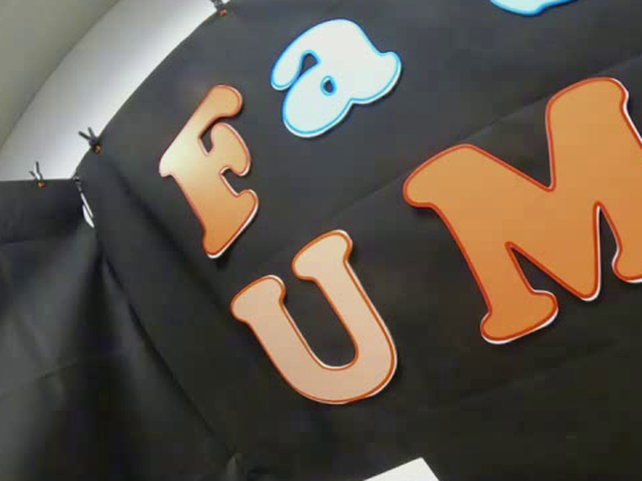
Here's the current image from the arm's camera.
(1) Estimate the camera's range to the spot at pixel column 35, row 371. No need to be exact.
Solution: 67 cm
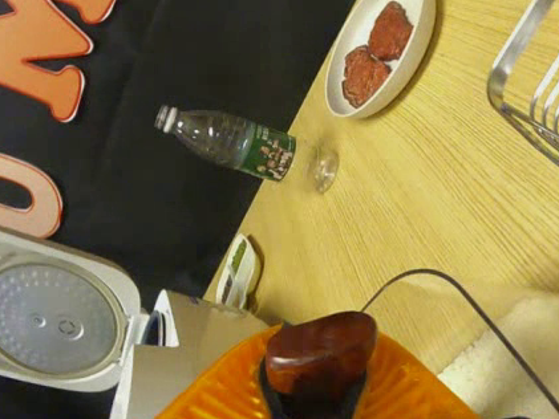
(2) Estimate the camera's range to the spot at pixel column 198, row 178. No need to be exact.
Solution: 83 cm
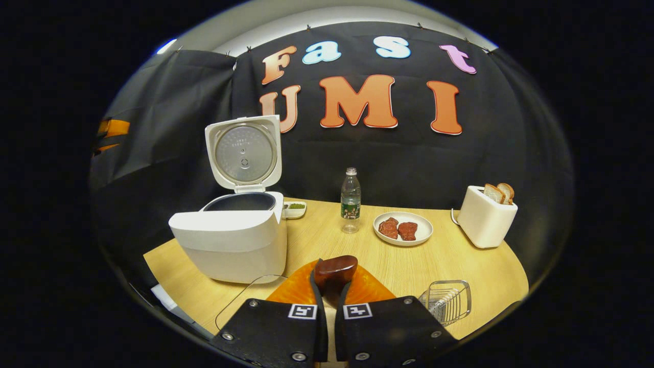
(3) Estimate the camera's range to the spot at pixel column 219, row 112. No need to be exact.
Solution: 81 cm
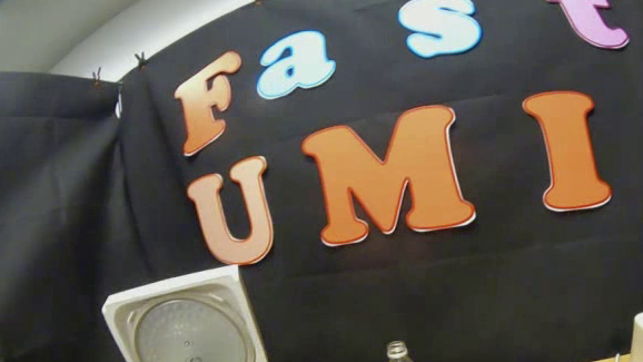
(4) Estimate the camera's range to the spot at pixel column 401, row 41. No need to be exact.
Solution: 82 cm
